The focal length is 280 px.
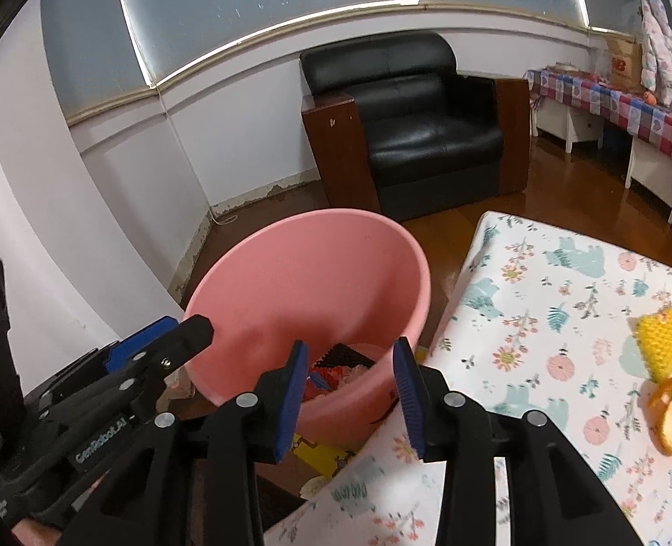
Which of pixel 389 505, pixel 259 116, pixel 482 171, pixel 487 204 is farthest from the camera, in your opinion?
pixel 259 116

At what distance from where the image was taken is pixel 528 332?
0.175m

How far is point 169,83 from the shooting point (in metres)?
1.131

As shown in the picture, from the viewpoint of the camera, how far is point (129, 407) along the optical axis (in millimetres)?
71

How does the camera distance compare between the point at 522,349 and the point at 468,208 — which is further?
the point at 468,208

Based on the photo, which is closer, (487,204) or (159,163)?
(487,204)

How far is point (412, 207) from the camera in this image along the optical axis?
1.084m

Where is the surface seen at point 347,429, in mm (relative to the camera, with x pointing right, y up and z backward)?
(8, -133, -215)

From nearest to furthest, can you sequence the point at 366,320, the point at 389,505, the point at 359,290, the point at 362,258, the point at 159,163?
the point at 389,505 → the point at 362,258 → the point at 359,290 → the point at 366,320 → the point at 159,163

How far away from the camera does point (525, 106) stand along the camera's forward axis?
0.787 m

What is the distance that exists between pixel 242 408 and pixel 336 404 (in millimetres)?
90

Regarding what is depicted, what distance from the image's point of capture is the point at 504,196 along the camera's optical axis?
109.9cm

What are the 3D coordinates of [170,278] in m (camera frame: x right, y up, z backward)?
(-0.799, -0.026, -1.204)

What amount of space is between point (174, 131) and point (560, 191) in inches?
85.80

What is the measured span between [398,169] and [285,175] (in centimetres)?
96.7

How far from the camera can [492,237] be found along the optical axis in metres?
0.244

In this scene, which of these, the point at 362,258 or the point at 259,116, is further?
the point at 259,116

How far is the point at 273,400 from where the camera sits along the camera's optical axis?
82mm

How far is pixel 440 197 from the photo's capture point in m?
1.057

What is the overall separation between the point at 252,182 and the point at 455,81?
132.7 centimetres

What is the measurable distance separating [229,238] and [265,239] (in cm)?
129.4

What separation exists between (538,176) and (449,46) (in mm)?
858

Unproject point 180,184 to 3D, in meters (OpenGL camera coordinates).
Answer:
(-0.909, 0.515, -1.420)
